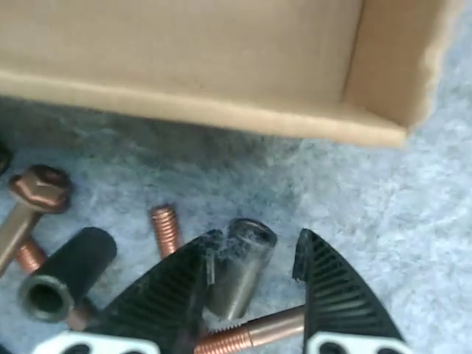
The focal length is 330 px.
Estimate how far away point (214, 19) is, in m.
0.106
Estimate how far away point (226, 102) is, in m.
0.064
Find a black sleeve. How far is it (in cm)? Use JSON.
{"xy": [240, 266], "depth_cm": 11.1}
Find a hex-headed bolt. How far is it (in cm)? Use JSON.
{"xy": [33, 195], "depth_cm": 11.2}
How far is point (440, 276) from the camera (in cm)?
12.8
